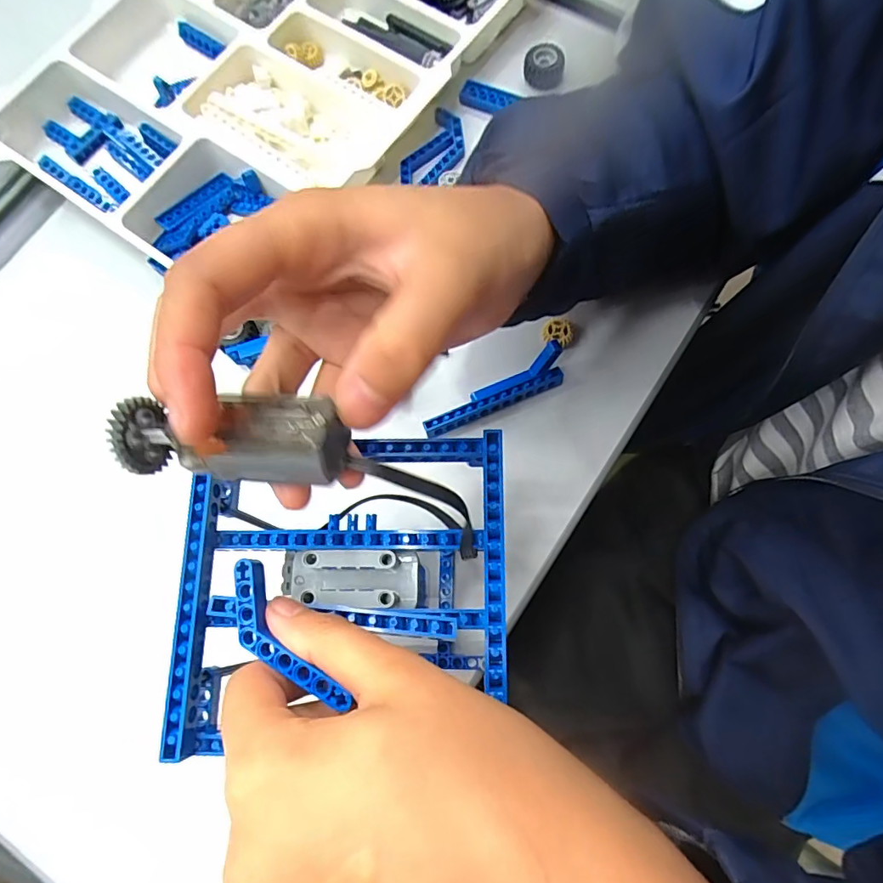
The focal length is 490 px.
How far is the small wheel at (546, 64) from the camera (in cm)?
38.1
